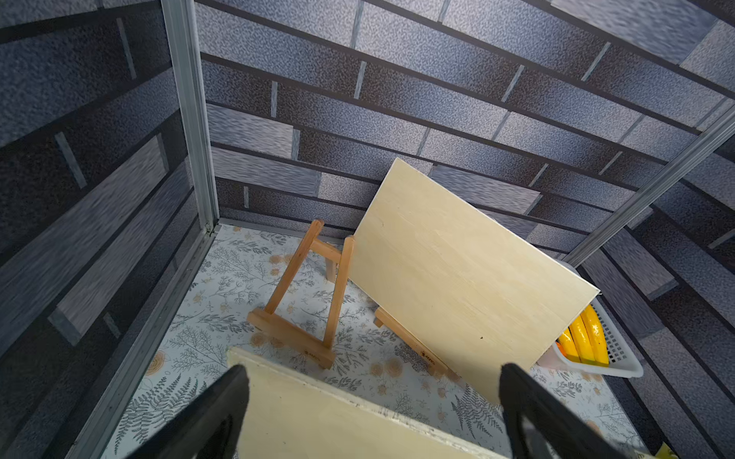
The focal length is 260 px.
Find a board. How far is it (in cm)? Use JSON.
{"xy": [476, 292], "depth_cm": 53.3}
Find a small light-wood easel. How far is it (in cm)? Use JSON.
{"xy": [315, 348], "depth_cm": 51.0}
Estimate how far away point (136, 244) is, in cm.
46.0
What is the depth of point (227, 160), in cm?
64.1
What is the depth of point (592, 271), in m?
0.888
